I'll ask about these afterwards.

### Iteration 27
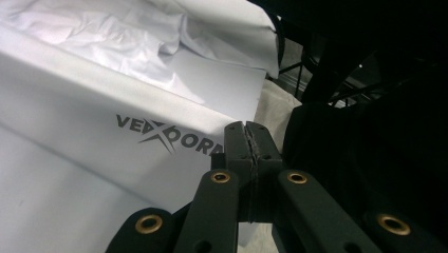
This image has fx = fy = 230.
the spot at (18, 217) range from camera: 13.0 cm.
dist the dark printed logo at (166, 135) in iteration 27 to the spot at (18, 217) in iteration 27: 9.5 cm.

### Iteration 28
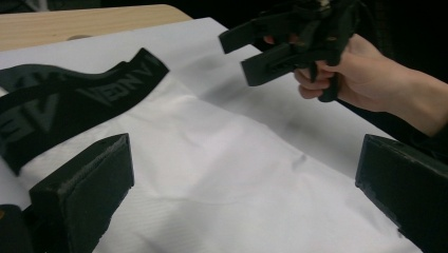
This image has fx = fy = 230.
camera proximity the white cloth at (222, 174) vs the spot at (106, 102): The spot at (106, 102).
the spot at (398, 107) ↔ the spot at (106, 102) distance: 28.9 cm.
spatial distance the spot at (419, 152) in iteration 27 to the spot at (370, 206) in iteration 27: 8.9 cm.
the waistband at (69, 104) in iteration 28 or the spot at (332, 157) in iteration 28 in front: The waistband at (69, 104) in iteration 28.
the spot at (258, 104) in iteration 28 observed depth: 30.0 cm.
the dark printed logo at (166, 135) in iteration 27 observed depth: 14.2 cm.
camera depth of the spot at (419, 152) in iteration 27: 26.2 cm.
